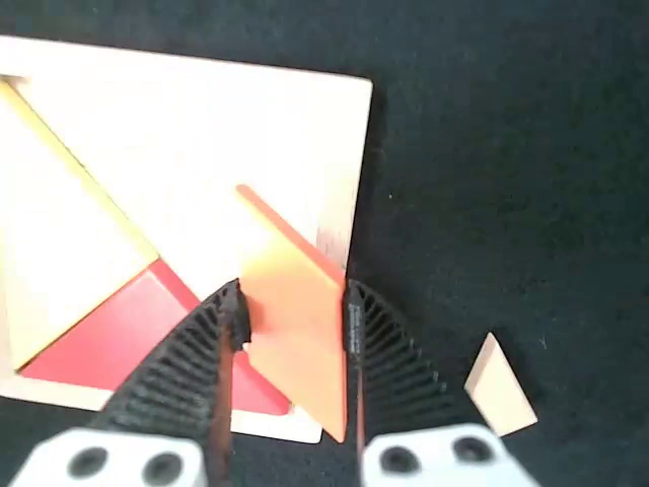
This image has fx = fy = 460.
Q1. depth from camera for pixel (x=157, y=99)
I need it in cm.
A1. 13.5

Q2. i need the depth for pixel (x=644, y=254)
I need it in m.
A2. 0.141

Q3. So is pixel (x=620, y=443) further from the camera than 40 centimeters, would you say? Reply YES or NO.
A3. NO

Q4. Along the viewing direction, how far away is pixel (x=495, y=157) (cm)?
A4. 13.5

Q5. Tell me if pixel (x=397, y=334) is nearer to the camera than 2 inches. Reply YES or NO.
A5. NO

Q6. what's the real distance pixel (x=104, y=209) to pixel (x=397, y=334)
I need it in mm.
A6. 99

